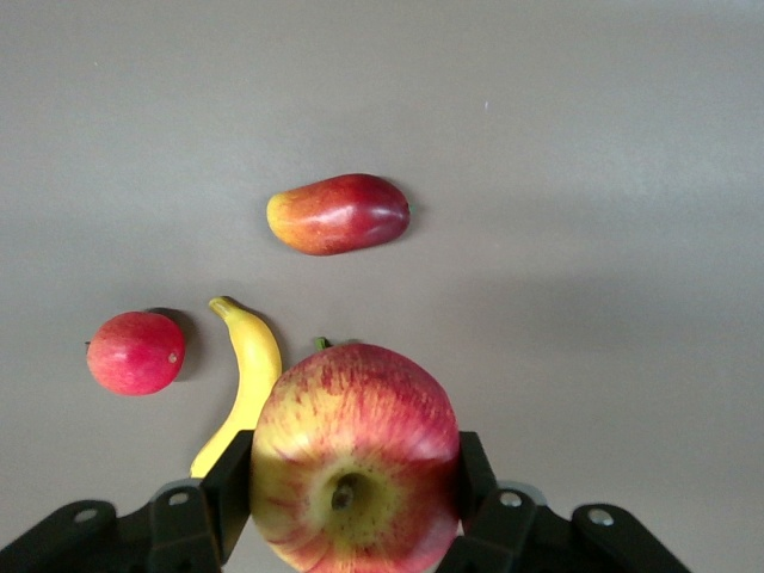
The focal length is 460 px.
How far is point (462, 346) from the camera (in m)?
0.447
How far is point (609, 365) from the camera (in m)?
0.443
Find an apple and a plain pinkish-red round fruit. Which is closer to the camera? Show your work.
Apple: at (353, 417), depth ≈ 13.0 cm
Plain pinkish-red round fruit: at (135, 351), depth ≈ 39.5 cm
Comparison: 13.0 < 39.5
Closer to the camera: apple
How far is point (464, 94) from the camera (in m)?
0.401
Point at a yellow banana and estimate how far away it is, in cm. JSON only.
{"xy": [248, 369], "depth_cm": 42.6}
